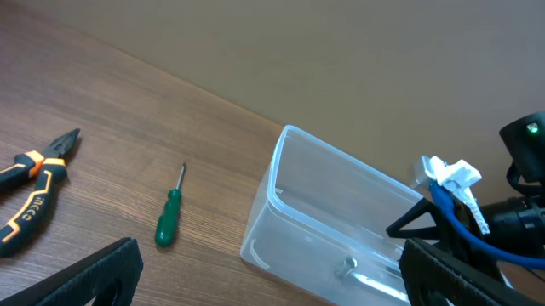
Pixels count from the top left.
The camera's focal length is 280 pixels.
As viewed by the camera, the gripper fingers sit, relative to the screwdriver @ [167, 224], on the right.
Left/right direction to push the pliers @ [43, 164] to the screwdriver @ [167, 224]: right.
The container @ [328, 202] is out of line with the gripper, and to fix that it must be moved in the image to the left.
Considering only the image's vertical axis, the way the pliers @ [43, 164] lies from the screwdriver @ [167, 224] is up.
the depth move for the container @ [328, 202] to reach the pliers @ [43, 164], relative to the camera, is closer
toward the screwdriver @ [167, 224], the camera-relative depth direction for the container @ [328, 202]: closer
